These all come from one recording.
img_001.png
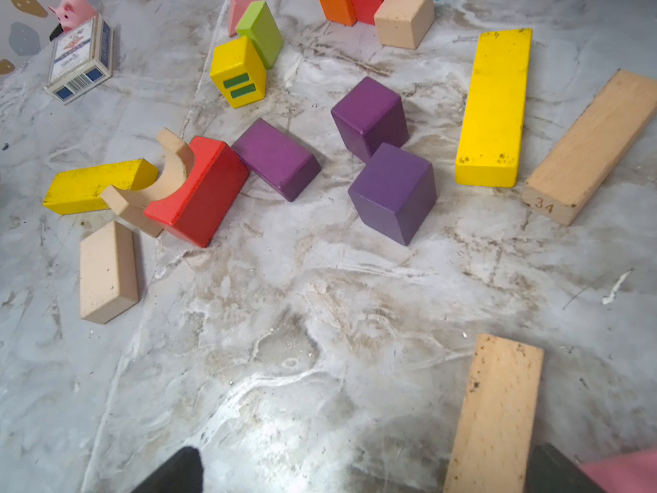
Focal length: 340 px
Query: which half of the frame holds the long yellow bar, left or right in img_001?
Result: Right.
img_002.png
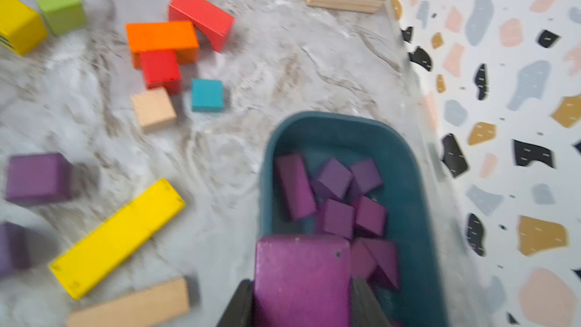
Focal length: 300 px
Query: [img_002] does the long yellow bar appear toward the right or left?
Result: Left.
